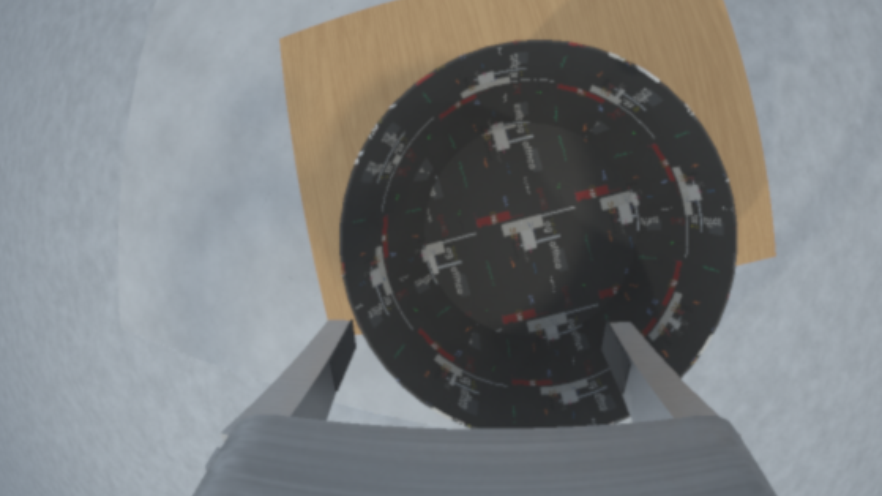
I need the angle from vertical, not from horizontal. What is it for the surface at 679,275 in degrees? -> 8 degrees
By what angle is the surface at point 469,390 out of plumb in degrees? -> 4 degrees
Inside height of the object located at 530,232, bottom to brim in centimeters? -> 12.8 centimetres
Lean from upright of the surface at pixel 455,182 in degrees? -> 90 degrees
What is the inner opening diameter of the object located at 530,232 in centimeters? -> 21.7 centimetres
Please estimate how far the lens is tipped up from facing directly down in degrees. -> 11 degrees
